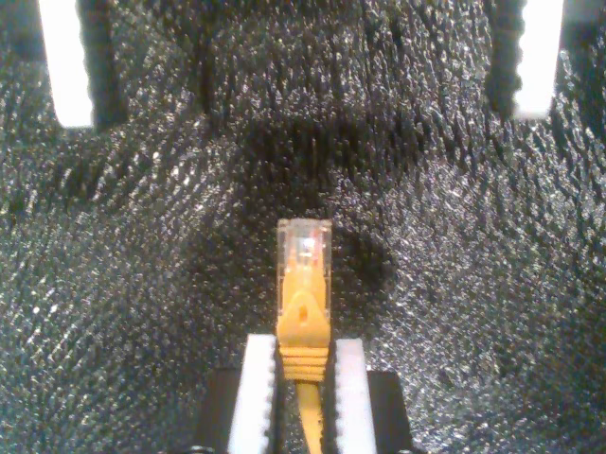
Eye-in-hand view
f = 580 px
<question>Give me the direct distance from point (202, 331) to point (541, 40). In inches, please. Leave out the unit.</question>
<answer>11.7</answer>
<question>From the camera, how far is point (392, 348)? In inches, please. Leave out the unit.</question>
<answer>15.0</answer>
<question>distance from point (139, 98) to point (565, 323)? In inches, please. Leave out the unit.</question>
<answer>12.6</answer>
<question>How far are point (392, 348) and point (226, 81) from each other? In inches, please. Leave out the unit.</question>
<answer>8.3</answer>
